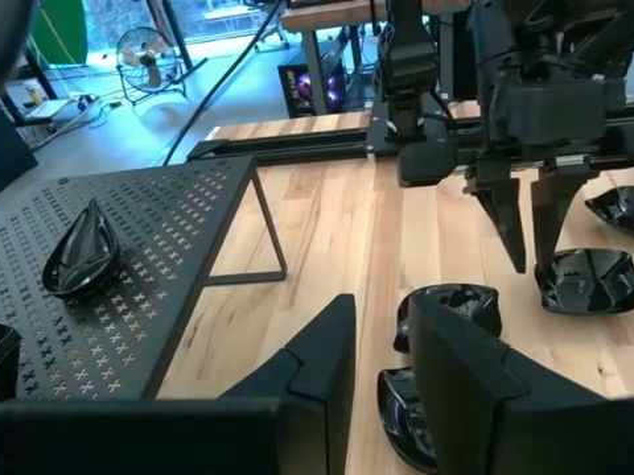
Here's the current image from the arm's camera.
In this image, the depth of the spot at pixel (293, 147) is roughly 742 mm.
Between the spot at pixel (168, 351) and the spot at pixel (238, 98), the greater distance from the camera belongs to the spot at pixel (238, 98).
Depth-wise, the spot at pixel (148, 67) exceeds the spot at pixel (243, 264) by 3473 mm.
